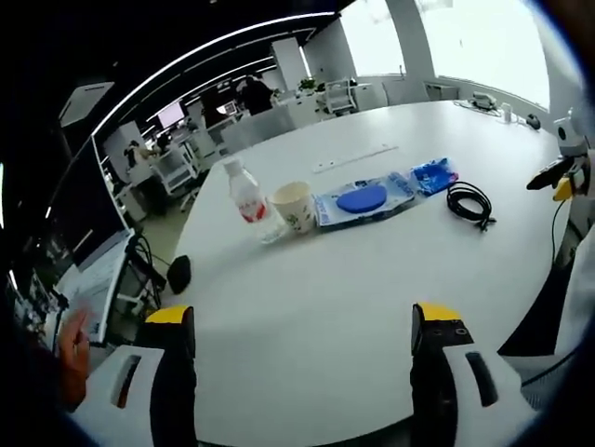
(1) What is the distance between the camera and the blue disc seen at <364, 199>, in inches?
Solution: 15.1 inches.
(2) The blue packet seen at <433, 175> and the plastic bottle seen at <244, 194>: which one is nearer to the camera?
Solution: The plastic bottle.
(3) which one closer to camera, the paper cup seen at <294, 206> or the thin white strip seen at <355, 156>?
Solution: The paper cup.
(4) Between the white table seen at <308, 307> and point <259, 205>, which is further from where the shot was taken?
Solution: Point <259, 205>.
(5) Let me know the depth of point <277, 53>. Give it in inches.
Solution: 159.5 inches.
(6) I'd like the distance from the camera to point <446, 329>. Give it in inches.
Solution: 2.5 inches.
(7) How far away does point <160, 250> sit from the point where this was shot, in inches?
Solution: 80.5 inches.
